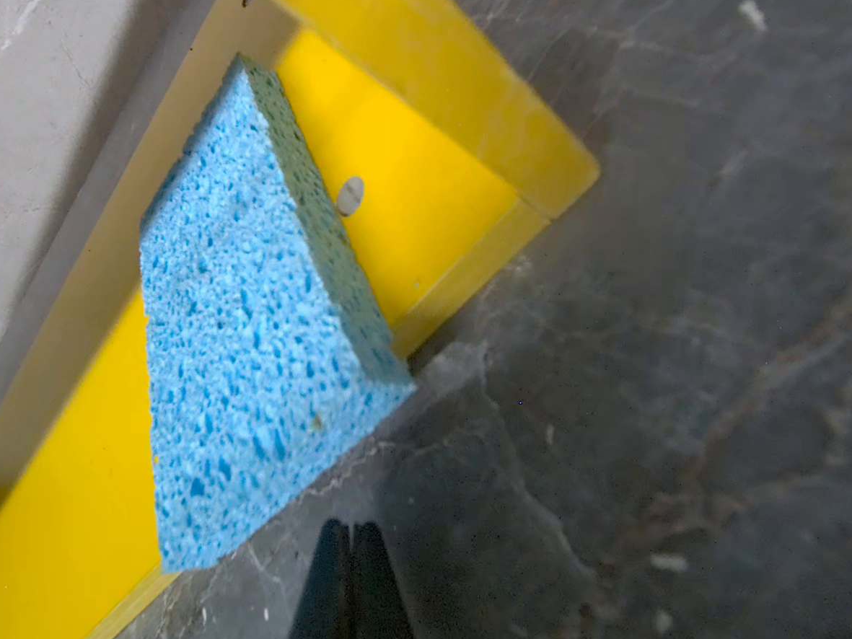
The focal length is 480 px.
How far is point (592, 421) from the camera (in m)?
0.078
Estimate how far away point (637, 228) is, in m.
0.080
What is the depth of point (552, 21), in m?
0.103
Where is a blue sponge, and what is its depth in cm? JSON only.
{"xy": [276, 372], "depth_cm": 9.8}
